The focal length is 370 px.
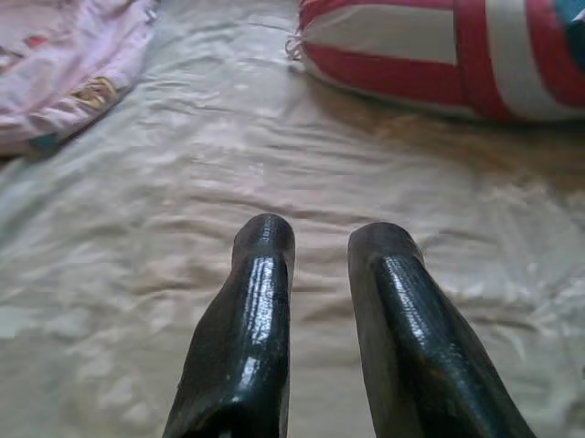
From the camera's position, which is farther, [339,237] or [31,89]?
[31,89]

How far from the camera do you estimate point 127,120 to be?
51.7 centimetres

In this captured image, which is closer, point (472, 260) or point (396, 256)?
point (396, 256)

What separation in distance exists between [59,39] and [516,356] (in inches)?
29.66

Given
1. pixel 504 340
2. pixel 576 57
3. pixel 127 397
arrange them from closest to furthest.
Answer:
1. pixel 127 397
2. pixel 504 340
3. pixel 576 57

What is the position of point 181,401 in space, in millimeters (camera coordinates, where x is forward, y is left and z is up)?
(59, 18, -30)

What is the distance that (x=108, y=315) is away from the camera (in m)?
0.308

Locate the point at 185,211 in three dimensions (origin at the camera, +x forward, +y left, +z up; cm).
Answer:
(40.8, 11.9, 1.0)

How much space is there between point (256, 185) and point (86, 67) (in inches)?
13.51

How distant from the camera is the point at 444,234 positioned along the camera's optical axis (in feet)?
1.442

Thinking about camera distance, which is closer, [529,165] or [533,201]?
[533,201]

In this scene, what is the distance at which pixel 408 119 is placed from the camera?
63.7cm

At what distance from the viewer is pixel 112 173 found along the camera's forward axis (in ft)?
1.423

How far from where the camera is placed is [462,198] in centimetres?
49.8

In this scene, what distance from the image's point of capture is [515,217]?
0.480 meters

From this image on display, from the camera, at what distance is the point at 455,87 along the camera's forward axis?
58.2cm

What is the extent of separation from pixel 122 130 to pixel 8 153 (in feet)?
0.438

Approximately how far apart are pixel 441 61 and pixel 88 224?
54.2 cm

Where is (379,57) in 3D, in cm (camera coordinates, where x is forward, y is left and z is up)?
(58.3, -14.2, 26.1)

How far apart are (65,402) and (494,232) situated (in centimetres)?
47.2

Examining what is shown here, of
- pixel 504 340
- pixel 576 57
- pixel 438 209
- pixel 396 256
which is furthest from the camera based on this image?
pixel 576 57

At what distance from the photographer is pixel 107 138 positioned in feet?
1.579

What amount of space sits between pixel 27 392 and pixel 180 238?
0.174 meters
